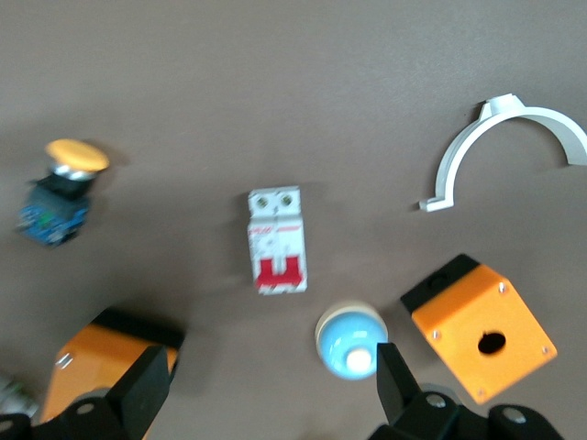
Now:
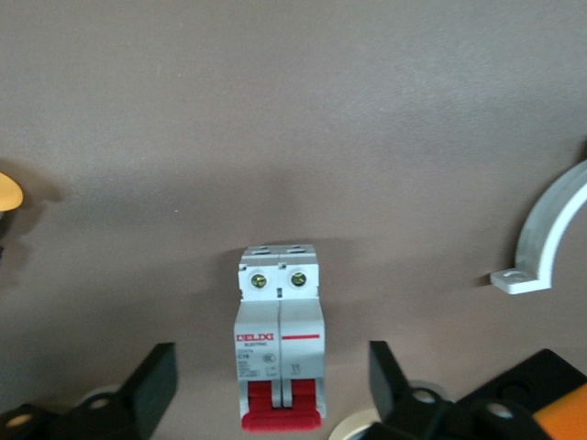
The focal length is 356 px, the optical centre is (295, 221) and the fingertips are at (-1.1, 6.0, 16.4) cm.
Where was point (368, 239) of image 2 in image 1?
[333, 182]
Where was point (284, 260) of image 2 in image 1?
[278, 190]
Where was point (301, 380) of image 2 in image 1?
[291, 258]
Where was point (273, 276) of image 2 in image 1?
[272, 199]
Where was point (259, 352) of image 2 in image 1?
[264, 239]
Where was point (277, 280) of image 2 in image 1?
[274, 201]
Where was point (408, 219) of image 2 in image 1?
[360, 167]
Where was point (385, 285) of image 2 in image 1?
[347, 213]
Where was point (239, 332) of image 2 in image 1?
[251, 228]
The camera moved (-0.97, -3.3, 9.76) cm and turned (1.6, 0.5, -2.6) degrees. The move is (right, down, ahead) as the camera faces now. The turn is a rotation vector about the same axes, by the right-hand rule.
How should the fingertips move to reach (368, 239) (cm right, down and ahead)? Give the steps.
In image 1: (333, 182)
Lens distortion: small
Without the rotation = (333, 182) rotated by (-1.6, -0.5, 2.6) degrees = (331, 194)
Shift in y = 194 − 239 = -45 px
Pixels from centre = 194 − 221 = -27 px
Depth = (focal length × move down − pixels from centre × move ahead) ÷ shift = (356 × (-3.3) − (-27) × 9.76) ÷ (-45) = (-1174.8 − (-263.52)) ÷ (-45) = -911.28 ÷ (-45) = 20.3 cm
Right of the camera = (x − centre x) × depth ÷ focal length = (368 − 295) × 20.3 ÷ 356 = 4.2 cm
Down from the camera = (y − centre y) × depth ÷ focal length = (239 − 221) × 20.3 ÷ 356 = 1.0 cm
Offset = (right, down, depth) − fingertips = (4.2, 1.0, 20.3) − (-1.1, 6.0, 16.4) = (5.3, -5.0, 3.9) cm
If I closed now, would that point be between the fingertips? no
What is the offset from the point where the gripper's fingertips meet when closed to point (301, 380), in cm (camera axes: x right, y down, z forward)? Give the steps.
In image 1: (291, 258)
Lens distortion: small
Without the rotation = (291, 258) rotated by (-1.6, -0.5, 2.6) degrees = (286, 268)
Shift in y = 268 − 380 = -112 px
Pixels from centre = 268 − 221 = 47 px
Depth = (focal length × move down − pixels from centre × move ahead) ÷ shift = (356 × (-3.3) − 47 × 9.76) ÷ (-112) = (-1174.8 − 458.72) ÷ (-112) = -1633.52 ÷ (-112) = 14.6 cm
Right of the camera = (x − centre x) × depth ÷ focal length = (301 − 295) × 14.6 ÷ 356 = 0.2 cm
Down from the camera = (y − centre y) × depth ÷ focal length = (380 − 221) × 14.6 ÷ 356 = 6.5 cm
Offset = (right, down, depth) − fingertips = (0.2, 6.5, 14.6) − (-1.1, 6.0, 16.4) = (1.3, 0.5, -1.8) cm
If I closed now, would that point be between the fingertips? yes
